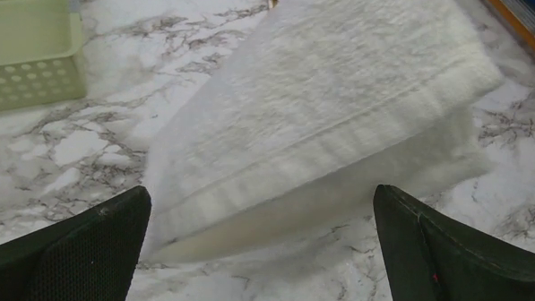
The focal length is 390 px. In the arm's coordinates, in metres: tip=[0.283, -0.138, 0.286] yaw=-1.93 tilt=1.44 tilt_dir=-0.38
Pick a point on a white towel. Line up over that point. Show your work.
White towel: pixel (328, 116)
Where the gripper would land: (261, 193)
Error right in the image ≈ 0.015 m
Error up in the image ≈ 0.006 m
Image right, in the arm's axes = (cos(yaw), sin(yaw)) = (cos(-1.93), sin(-1.93)) = (-0.352, -0.936)
Image up, in the arm's axes = (-sin(yaw), cos(yaw)) = (0.936, -0.352)
Move = error right * image right + error up * image up = 0.015 * (-0.352, -0.936) + 0.006 * (0.936, -0.352) = (0.000, -0.016) m
Target = tip + move = (0.283, -0.138) + (0.000, -0.016) = (0.283, -0.154) m
Distance to move = sqrt(0.000^2 + (-0.016)^2) = 0.016 m
Already lined up (within 0.02 m)? 0.016 < 0.02, so yes
